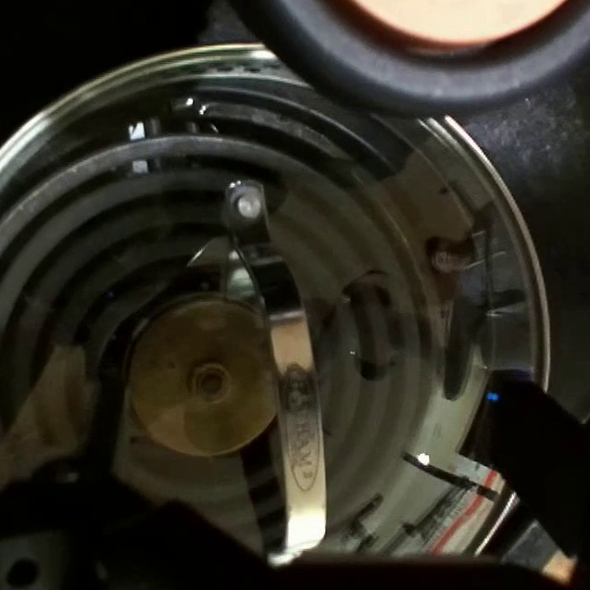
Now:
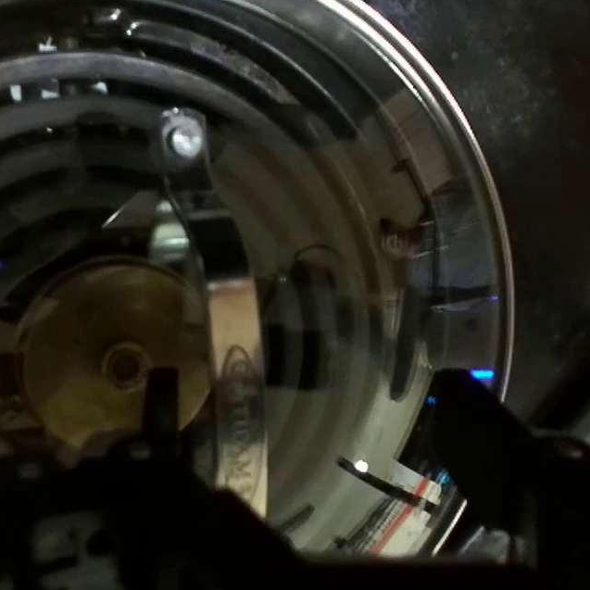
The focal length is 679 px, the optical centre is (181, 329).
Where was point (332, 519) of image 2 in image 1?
[398, 507]
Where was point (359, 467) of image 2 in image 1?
[422, 459]
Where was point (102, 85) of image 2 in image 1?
[182, 158]
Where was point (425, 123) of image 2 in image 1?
[457, 164]
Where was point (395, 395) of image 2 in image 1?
[450, 395]
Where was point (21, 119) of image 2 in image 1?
[121, 192]
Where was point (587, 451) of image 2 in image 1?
on the gripper
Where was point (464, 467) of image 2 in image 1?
on the gripper
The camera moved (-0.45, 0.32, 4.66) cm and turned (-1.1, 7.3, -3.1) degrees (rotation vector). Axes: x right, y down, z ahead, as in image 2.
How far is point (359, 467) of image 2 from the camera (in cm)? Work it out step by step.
In image 1: (422, 459)
Lens distortion: small
Without the rotation = (422, 459) rotated by (1.1, -7.3, 3.1) degrees = (321, 451)
Disparity in x = 321 − 359 = -38 px
Pixels from centre = 321 − 181 = 140 px
Depth = (focal length × move right − pixels from centre × move ahead) / disparity = (679 × (-0.45) − 140 × 4.66) / (-38) = (-305.55 − 652.4) / (-38) = -957.95 / (-38) = 25.2 cm
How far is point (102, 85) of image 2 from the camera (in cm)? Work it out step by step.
In image 1: (182, 158)
Lens distortion: small
Without the rotation = (182, 158) rotated by (1.1, -7.3, 3.1) degrees = (105, 141)
Disparity in y = 141 − 85 = 56 px
Pixels from centre = 141 − 329 = -188 px
Depth = (focal length × move down − pixels from centre × move ahead) / disparity = (679 × 0.32 − (-188) × 4.66) / 56 = (217.28 − (-876.08)) / 56 = 1093.36 / 56 = 19.5 cm
